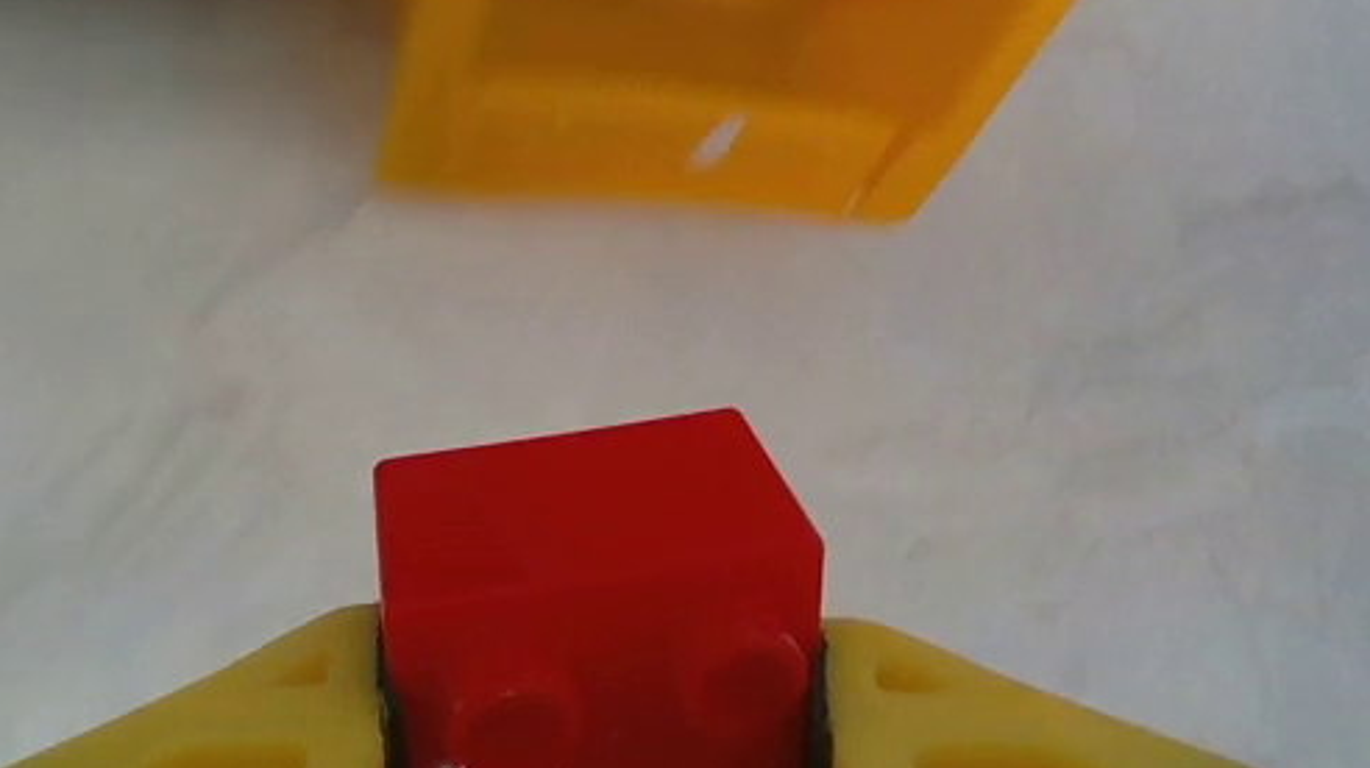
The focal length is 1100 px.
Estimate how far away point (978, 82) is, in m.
0.211
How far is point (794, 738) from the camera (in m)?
0.076
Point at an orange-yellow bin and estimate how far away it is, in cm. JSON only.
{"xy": [820, 68], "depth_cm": 25.2}
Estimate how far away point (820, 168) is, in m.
0.224
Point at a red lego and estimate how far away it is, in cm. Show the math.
Position in the image: (602, 596)
Endpoints: (403, 707), (816, 646)
Size in pixels = √((816 − 403)² + (707 − 646)²) = 417 px
Physical size ≈ 3.0 cm
Distance = focal length × physical size / size in pixels = 1100 × 3.0 / 417 = 7.9 cm
